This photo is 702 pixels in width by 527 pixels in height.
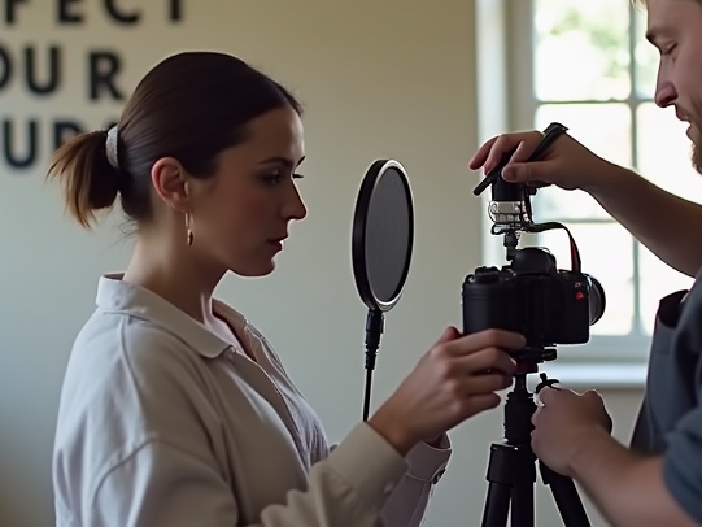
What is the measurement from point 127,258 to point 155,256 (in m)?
1.60

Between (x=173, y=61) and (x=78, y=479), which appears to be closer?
(x=78, y=479)

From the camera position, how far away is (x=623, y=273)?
2.92 meters

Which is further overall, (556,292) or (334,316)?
(334,316)

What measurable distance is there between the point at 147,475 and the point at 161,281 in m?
0.30

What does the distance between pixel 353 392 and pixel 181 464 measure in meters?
1.76

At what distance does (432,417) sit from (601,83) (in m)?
2.05

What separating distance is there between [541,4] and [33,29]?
52.8 inches

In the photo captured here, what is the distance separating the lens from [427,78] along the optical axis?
267 centimetres

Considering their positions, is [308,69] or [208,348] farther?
[308,69]

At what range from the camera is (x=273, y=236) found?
1259 mm

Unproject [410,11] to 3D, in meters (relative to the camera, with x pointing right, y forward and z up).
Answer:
(0.15, 2.67, 0.62)

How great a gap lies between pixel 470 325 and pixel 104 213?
1.68 ft

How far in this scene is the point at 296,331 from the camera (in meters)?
2.78

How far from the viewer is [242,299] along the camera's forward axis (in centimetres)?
280

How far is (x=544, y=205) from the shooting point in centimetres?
295

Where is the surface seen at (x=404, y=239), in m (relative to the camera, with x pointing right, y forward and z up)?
(0.07, 1.35, 0.03)

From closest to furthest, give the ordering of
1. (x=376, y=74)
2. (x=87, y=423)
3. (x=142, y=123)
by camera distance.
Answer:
1. (x=87, y=423)
2. (x=142, y=123)
3. (x=376, y=74)

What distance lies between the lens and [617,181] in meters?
1.41

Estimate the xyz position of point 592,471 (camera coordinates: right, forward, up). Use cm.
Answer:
(21, 94, -18)

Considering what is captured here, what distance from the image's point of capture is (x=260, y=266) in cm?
127

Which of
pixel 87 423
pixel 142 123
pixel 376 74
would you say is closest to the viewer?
pixel 87 423

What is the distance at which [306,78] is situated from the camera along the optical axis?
8.96 feet
